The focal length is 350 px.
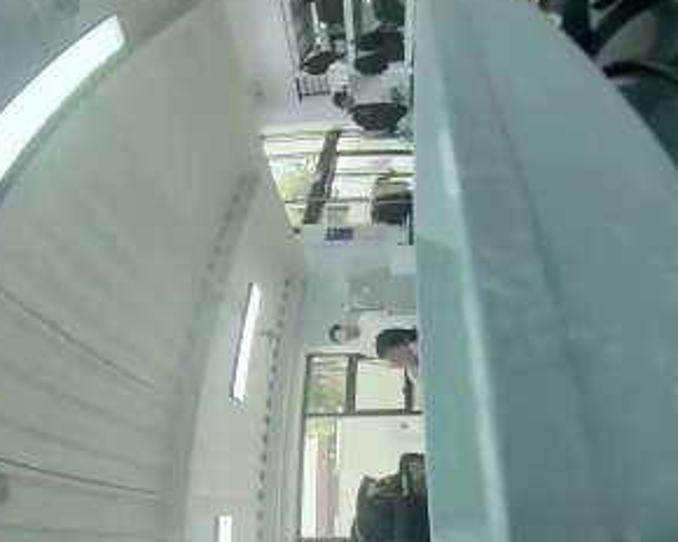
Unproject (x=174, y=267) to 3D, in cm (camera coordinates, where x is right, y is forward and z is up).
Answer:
(-139.9, 313.9, 7.1)

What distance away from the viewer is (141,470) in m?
2.295

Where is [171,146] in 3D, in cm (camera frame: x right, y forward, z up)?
(-142.9, 313.9, 108.1)

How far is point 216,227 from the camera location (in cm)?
385.0

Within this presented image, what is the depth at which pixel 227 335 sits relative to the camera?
3.752 metres

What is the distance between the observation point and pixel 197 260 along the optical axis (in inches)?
136.92

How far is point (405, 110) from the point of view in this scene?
14.562 feet

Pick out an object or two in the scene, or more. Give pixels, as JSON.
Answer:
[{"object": "pan", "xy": [571, 293]}]

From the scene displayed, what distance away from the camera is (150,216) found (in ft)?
9.455

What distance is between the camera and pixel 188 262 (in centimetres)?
334.3

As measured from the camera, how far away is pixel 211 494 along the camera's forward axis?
2948 millimetres
